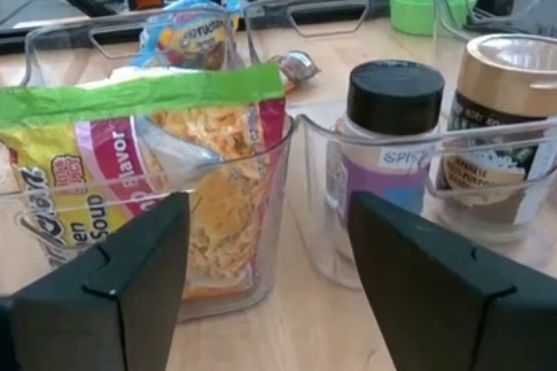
Along the tool axis, the packet at (118, 143) sits beyond the tool tip by 54 millimeters.
The side-to-side move that centers the gripper on the packet at (118, 143) is 51 millimeters left.
